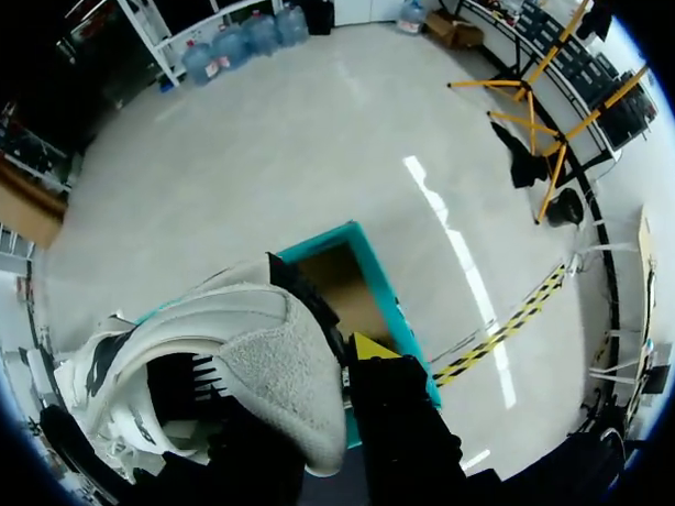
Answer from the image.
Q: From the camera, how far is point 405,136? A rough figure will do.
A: 131 centimetres from the camera.
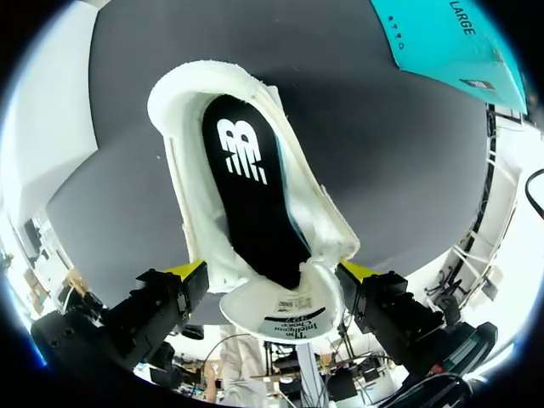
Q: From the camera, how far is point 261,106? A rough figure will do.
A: 8 centimetres from the camera.
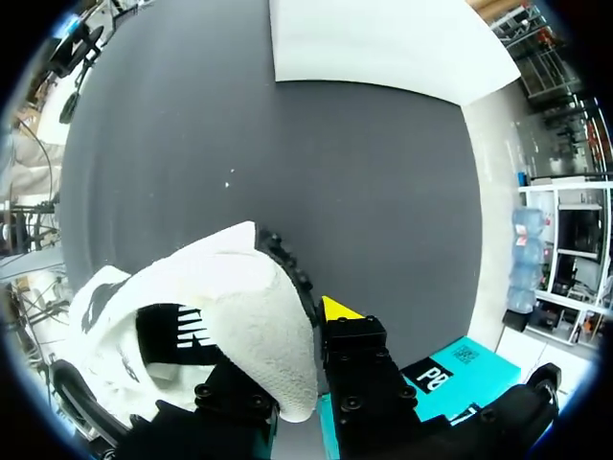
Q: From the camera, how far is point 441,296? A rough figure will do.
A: 23 centimetres from the camera.
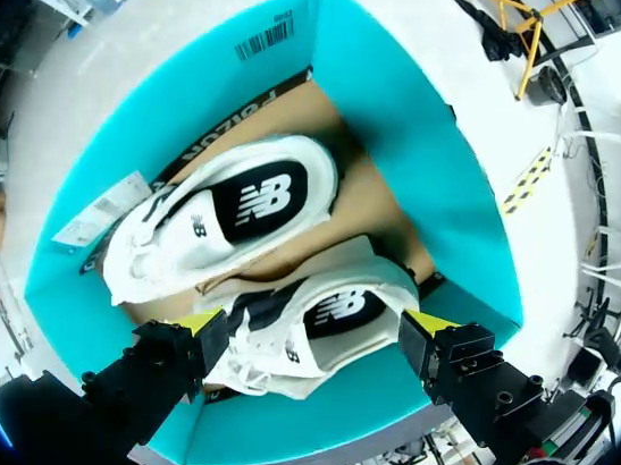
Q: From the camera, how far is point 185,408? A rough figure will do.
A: 24 centimetres from the camera.
